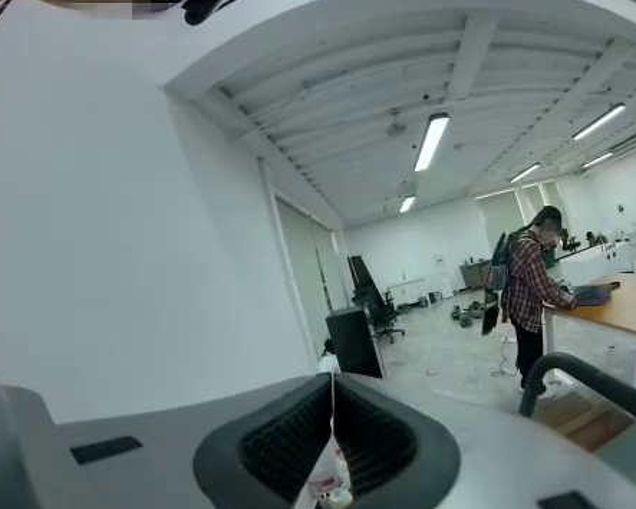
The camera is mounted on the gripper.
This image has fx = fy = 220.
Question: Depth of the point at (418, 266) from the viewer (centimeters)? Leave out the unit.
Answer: 453.7

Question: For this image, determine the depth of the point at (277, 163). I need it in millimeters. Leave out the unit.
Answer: 2251

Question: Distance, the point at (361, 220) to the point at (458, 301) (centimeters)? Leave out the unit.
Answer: 287.6

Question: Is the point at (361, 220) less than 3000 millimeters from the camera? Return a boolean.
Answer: False

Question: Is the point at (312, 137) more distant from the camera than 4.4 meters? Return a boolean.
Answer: False

